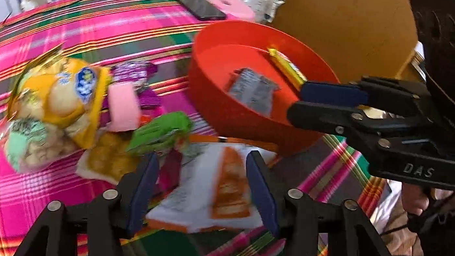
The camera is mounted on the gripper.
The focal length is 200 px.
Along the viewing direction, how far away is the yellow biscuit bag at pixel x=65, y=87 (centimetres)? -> about 13.7cm
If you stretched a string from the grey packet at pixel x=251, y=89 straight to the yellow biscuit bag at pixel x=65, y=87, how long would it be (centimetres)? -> about 19.0cm
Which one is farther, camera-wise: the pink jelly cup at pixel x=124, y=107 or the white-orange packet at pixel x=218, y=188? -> the pink jelly cup
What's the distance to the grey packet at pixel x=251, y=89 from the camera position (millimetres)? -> about 225mm
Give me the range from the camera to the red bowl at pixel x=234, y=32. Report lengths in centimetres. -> about 31.5cm
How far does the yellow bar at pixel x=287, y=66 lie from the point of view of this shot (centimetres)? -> about 28.6cm
